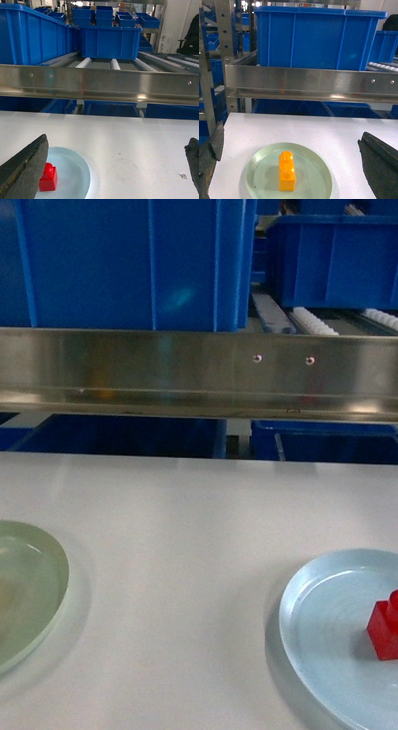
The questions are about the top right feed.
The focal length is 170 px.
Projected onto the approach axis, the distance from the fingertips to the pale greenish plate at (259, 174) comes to 16.0 centimetres.
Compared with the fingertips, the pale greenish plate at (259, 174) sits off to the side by 4.1 centimetres left.
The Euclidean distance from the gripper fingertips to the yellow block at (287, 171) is 24.6 centimetres.
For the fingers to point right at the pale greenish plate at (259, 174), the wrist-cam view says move down.
